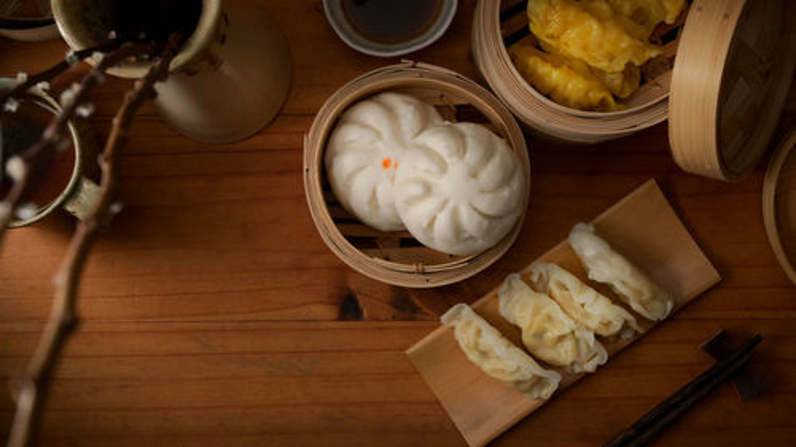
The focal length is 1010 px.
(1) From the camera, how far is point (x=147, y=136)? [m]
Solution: Approximately 0.740 metres.
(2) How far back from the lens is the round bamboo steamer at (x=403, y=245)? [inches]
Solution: About 28.9 inches from the camera.
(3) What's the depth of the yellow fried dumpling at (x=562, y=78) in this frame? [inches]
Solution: Roughly 27.5 inches from the viewpoint.
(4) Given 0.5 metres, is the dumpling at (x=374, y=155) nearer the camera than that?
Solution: no
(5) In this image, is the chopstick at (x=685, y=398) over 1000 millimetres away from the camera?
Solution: no
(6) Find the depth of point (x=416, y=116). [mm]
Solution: Approximately 693 millimetres.
